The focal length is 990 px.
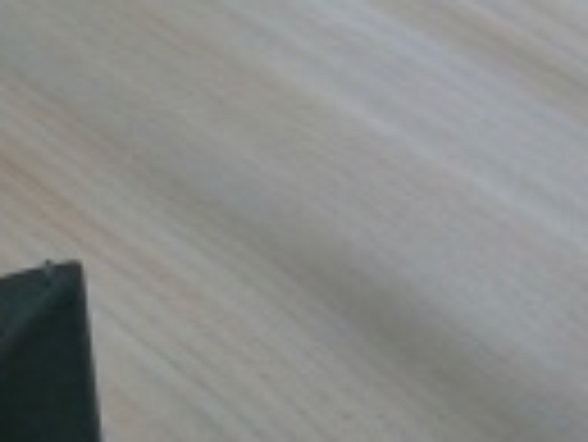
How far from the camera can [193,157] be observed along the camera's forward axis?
16.4cm

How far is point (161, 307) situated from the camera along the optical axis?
0.149 meters

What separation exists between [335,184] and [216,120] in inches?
0.95

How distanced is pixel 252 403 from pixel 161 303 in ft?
0.072

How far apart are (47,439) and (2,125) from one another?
101 millimetres

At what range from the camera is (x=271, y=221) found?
0.508ft

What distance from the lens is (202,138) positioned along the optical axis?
166 mm

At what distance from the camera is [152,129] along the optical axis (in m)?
0.169

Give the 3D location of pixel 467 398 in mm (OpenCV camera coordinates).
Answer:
(24, 24, 133)

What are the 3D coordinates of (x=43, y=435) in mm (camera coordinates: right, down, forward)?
(-19, 17, 82)

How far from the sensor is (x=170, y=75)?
17.5 cm

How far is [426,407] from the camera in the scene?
0.439ft

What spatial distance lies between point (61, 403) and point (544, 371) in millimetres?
72

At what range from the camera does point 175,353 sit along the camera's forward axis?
0.474 feet

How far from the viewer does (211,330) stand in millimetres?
146

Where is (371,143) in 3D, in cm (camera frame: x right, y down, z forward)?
(1.3, -1.2, 16.0)

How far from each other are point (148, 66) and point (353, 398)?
0.073m

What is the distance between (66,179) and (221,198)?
0.084 feet
